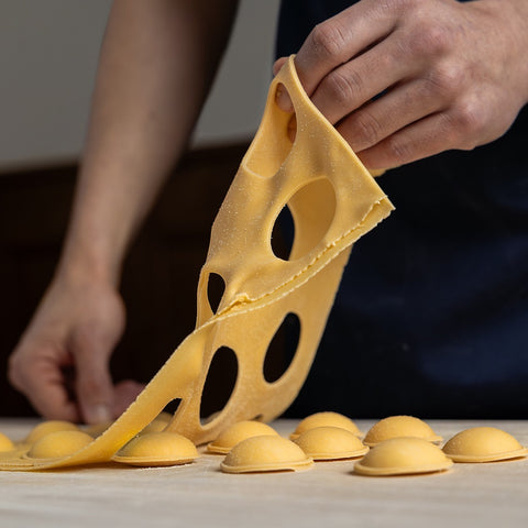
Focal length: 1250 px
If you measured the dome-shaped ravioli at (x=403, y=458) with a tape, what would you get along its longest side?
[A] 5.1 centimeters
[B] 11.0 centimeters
A
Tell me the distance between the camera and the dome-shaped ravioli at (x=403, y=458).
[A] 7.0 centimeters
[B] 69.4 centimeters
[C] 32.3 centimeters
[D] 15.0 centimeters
B
